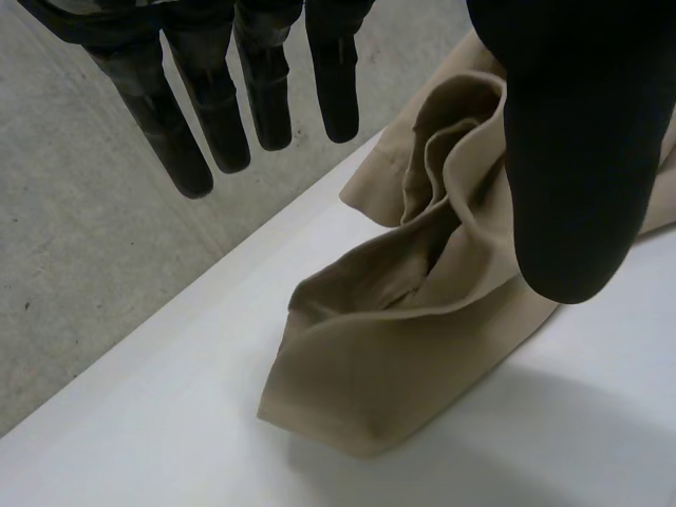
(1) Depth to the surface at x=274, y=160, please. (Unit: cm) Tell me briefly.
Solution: About 62.1 centimeters.
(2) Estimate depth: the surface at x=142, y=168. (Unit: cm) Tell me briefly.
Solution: Roughly 52.7 centimeters.
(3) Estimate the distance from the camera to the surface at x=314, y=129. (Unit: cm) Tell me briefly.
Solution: It's roughly 65.4 centimeters from the lens.
